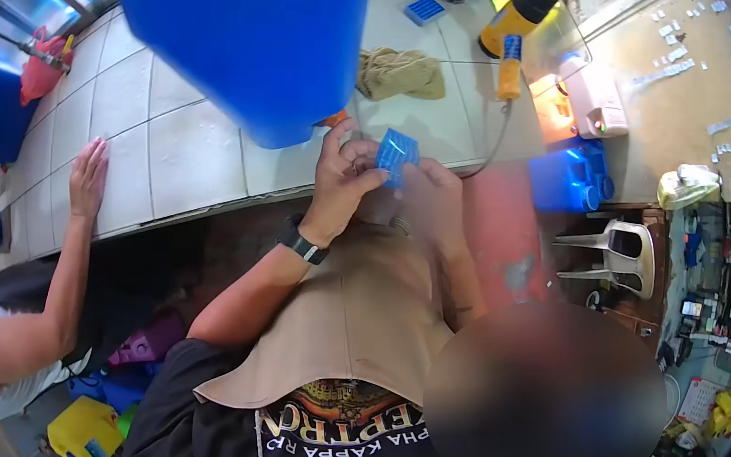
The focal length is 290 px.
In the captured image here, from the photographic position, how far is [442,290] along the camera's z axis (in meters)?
0.39

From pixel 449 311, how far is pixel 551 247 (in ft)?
5.09

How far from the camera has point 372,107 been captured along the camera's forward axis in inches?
17.97

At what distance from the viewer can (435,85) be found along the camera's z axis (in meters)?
0.43

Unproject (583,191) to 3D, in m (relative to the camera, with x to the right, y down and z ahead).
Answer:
(1.079, -0.178, 1.091)

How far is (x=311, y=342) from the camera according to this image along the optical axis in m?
0.24

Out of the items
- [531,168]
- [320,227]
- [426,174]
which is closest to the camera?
[320,227]

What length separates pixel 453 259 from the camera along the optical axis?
1.192 ft

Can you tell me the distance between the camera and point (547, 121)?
1.21 meters

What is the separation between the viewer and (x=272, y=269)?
1.102ft

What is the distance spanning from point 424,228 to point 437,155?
17.2cm

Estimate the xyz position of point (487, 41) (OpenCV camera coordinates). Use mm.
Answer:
(245, -371, 437)

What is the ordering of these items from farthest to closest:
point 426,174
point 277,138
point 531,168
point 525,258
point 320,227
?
point 525,258 → point 531,168 → point 277,138 → point 426,174 → point 320,227

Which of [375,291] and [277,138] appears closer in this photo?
[375,291]

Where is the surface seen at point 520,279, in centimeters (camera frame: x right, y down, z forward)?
(94.7, 31.2, 153.3)

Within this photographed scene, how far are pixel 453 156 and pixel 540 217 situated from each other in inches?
53.50

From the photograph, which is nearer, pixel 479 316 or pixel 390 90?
pixel 479 316

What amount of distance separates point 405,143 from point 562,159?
1.24 metres

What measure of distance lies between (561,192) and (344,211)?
1.35m

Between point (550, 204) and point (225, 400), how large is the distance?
1.61 metres

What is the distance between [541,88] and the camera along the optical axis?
1189 millimetres

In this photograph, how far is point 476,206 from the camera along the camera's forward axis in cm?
127.4
